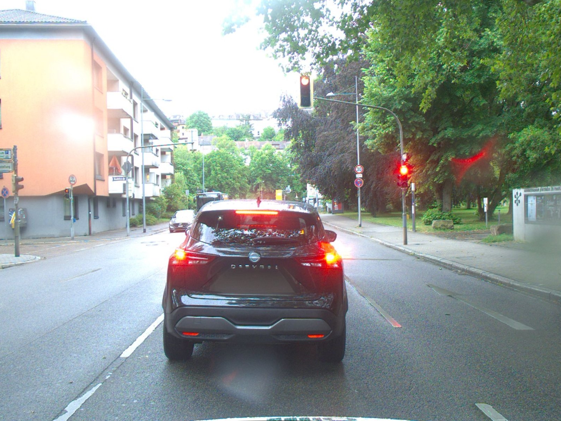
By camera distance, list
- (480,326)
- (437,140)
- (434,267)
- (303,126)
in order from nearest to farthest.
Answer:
1. (480,326)
2. (434,267)
3. (437,140)
4. (303,126)

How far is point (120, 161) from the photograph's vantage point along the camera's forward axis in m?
43.3

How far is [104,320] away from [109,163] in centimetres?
3283

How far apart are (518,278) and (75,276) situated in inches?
401

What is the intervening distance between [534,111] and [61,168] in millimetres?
26735

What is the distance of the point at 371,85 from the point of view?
32.5 m

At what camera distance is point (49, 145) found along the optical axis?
33236mm

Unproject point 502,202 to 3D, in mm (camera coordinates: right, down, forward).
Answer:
(14276, -452, 36310)

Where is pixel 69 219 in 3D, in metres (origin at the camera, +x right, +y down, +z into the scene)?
(-12.67, 0.52, 34.12)

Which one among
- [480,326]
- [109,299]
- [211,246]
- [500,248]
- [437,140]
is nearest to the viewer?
[211,246]

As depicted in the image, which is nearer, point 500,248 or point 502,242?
point 500,248

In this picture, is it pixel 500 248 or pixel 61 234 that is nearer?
pixel 500 248

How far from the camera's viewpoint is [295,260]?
202 inches

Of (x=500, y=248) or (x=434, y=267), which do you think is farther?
(x=500, y=248)

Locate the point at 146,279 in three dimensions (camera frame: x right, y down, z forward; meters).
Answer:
(-2.94, 1.43, 12.43)

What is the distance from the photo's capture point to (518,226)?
20.7 meters

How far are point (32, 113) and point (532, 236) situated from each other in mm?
27651

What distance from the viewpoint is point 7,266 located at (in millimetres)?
17087

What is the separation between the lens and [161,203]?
189 feet

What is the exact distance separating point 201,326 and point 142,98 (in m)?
51.5

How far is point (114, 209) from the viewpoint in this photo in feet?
138

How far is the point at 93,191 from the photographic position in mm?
34632

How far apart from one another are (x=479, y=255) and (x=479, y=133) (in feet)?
53.1
